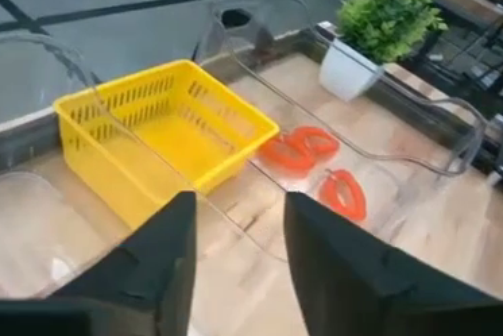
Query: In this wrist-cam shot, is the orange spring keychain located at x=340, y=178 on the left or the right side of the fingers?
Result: Right.
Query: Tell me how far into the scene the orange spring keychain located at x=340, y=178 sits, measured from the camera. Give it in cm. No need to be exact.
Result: 44 cm.
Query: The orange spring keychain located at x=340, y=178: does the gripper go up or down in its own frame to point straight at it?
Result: Down.
